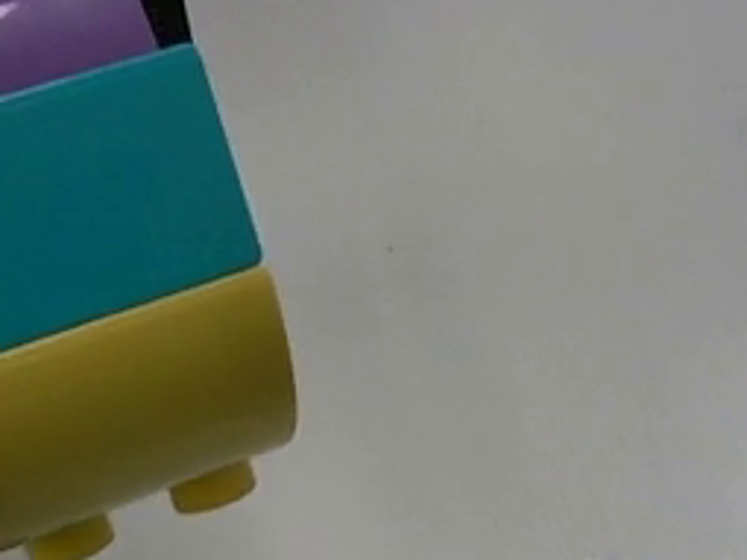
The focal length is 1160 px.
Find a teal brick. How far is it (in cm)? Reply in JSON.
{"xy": [30, 212], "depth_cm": 9.3}
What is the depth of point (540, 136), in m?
0.519
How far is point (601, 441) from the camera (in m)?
0.441
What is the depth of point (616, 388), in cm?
44.9
